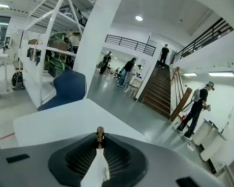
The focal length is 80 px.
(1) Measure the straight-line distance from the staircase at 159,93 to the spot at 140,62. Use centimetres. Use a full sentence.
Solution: The straight-line distance between the staircase at 159,93 and the spot at 140,62 is 319.3 centimetres.
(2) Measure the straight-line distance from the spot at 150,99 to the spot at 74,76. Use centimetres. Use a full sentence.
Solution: The straight-line distance between the spot at 150,99 and the spot at 74,76 is 276.7 centimetres.
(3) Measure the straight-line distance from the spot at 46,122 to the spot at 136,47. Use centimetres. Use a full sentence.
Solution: The straight-line distance between the spot at 46,122 and the spot at 136,47 is 645.4 centimetres.
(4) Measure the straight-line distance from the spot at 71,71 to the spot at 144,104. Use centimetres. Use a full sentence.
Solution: The straight-line distance between the spot at 71,71 and the spot at 144,104 is 257.8 centimetres.
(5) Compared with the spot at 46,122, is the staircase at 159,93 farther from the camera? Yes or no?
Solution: yes
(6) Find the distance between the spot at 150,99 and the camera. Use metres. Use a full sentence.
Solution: The spot at 150,99 has a depth from the camera of 2.901 metres.
